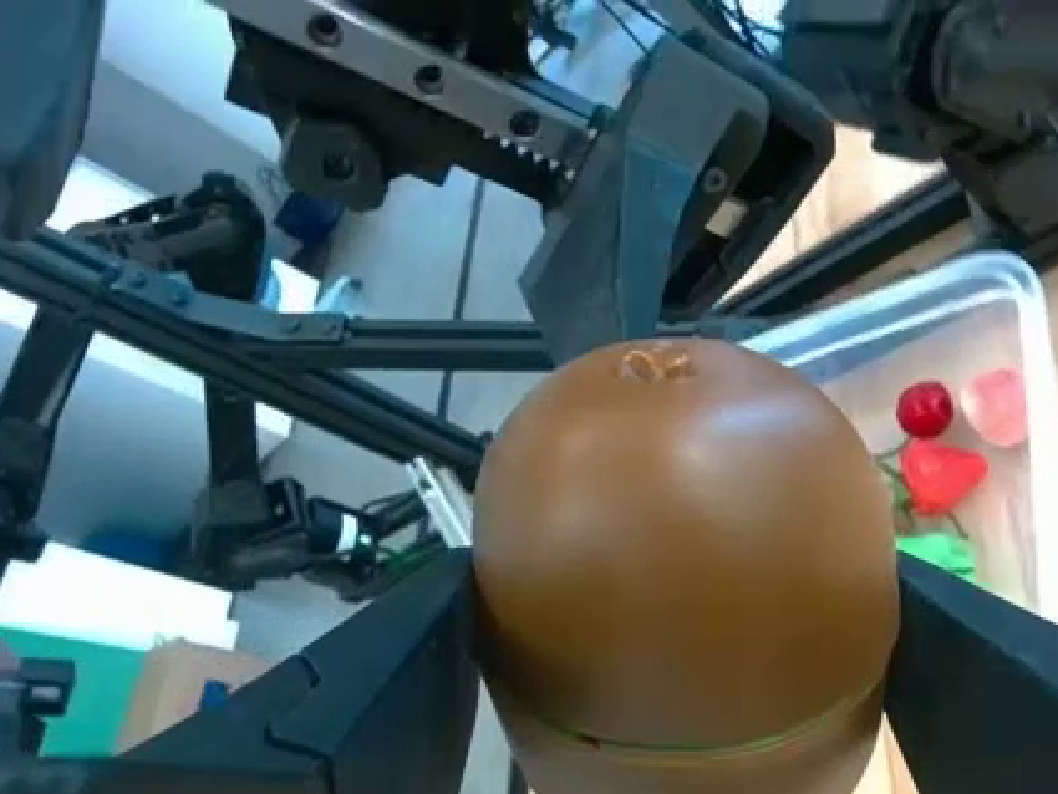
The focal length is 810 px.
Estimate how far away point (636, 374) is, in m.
0.09
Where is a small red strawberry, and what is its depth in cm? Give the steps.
Pixel: (939, 469)
Opposite edges: (904, 476), (984, 476)
Size in the image = 984 - 904 = 80 px
Real size ≈ 3.2 cm
Depth = focal length * real size / size in the image = 810 * 3.2 / 80 = 32.4 cm
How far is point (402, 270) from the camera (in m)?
3.31
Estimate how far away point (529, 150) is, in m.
0.17
